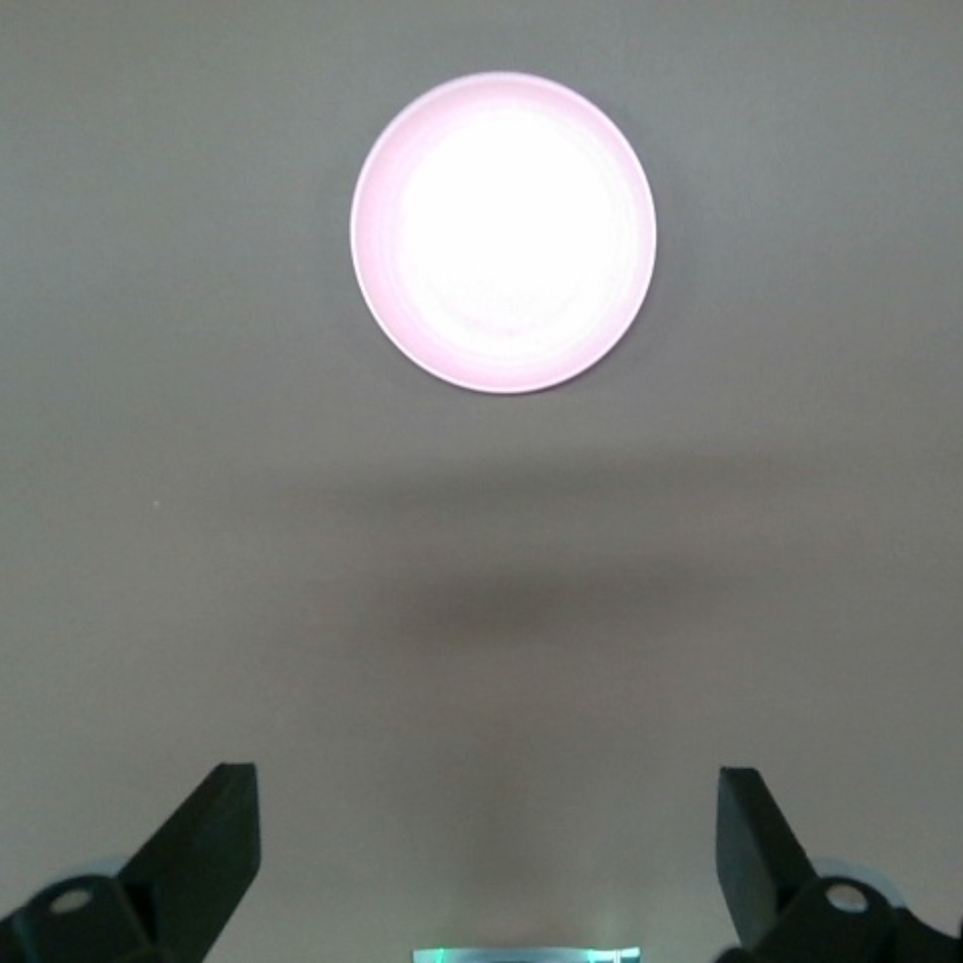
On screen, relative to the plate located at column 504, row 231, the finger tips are lower.
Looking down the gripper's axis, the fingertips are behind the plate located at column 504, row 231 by 38 centimetres.
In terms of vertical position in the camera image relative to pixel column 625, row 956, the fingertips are further up.
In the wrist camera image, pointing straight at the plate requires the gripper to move up.
